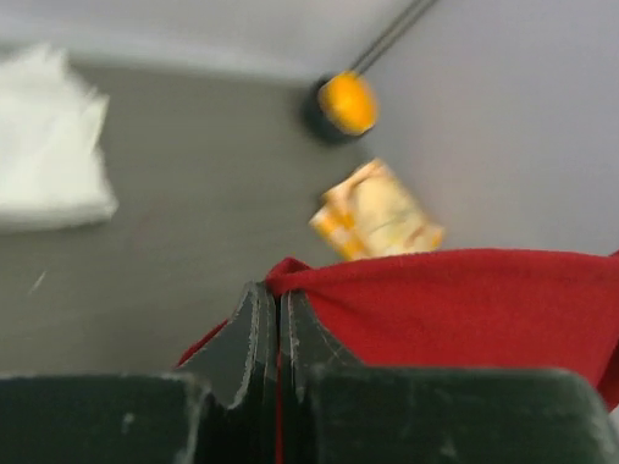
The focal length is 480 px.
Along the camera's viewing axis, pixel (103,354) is 0.506 m out.
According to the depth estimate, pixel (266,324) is 0.105 m from the camera.
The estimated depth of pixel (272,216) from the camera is 0.754 m.
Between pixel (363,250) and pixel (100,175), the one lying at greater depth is pixel (363,250).
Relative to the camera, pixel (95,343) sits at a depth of 0.507 m.
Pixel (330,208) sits 0.820 m from the camera.
